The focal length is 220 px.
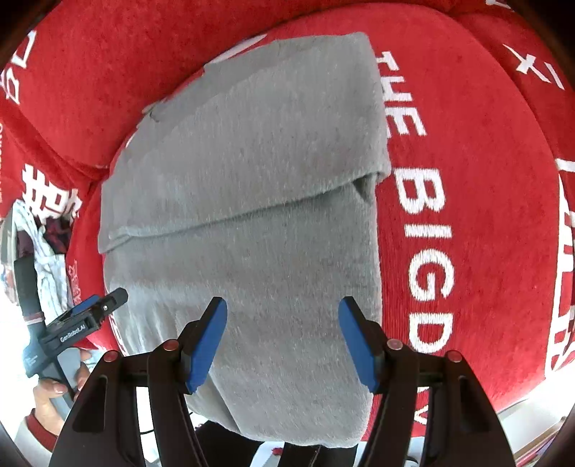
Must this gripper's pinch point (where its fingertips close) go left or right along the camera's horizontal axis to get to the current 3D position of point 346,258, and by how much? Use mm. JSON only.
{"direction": "right", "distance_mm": 36}

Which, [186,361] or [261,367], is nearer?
[186,361]

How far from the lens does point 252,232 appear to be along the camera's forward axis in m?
0.150

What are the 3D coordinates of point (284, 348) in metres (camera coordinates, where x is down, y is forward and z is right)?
(0.073, 0.144, 0.002)

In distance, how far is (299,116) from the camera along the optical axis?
0.454 ft

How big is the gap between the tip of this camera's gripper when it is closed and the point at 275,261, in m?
0.029

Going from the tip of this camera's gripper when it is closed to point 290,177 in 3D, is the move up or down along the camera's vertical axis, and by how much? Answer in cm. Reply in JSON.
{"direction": "up", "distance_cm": 8.0}

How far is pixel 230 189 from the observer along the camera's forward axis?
16.1cm

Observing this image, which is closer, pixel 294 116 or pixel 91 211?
pixel 294 116

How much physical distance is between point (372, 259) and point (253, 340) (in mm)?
103

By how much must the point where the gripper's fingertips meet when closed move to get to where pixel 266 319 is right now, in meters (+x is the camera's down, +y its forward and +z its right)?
(0.015, 0.016, -0.011)

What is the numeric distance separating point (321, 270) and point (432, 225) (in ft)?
0.249

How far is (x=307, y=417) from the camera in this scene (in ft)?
0.476

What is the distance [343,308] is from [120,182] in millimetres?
357

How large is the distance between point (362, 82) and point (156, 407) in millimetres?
200

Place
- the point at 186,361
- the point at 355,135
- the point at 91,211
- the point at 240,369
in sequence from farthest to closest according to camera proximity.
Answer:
the point at 91,211, the point at 240,369, the point at 355,135, the point at 186,361

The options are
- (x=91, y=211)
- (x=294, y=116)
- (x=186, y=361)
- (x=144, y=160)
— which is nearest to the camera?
(x=186, y=361)

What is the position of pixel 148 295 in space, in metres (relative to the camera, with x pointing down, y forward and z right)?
(0.057, 0.212, -0.150)

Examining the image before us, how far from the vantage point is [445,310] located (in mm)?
108

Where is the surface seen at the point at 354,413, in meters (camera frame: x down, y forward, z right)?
(0.129, 0.127, 0.055)

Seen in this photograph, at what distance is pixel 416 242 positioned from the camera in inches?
4.66

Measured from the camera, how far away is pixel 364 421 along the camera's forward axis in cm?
12.3

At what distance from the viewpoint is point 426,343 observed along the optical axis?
0.370ft

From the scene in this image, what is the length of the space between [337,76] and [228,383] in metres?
0.274

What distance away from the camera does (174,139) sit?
8.23 inches

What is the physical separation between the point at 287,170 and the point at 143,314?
0.757ft
